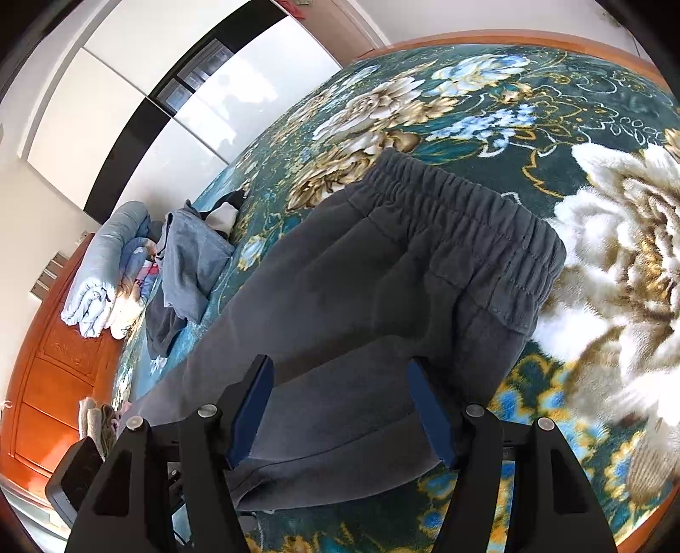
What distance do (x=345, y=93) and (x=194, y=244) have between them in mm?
603

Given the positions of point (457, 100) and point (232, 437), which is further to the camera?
point (457, 100)

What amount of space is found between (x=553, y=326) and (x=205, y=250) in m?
0.479

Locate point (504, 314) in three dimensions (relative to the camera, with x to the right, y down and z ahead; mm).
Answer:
(71, 9, 96)

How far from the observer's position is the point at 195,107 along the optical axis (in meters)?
1.168

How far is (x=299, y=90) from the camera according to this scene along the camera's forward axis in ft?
4.274

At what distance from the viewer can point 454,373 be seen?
0.350 ft

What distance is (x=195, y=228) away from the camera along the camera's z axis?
16.15 inches

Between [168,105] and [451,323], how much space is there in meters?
4.900

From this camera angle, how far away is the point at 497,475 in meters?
0.044

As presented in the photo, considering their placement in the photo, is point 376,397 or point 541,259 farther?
point 376,397

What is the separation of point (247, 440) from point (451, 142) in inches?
11.38

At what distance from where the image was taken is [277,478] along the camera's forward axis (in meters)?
0.140

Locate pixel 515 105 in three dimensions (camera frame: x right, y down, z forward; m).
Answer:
(0.192, -0.205, 0.179)

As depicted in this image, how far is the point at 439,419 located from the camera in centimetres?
7.3

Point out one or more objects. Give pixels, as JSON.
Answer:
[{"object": "teal floral blanket", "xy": [553, 106]}, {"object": "rolled light-blue quilt", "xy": [102, 272]}]

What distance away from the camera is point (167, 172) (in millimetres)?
1385

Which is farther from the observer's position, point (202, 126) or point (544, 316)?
point (202, 126)
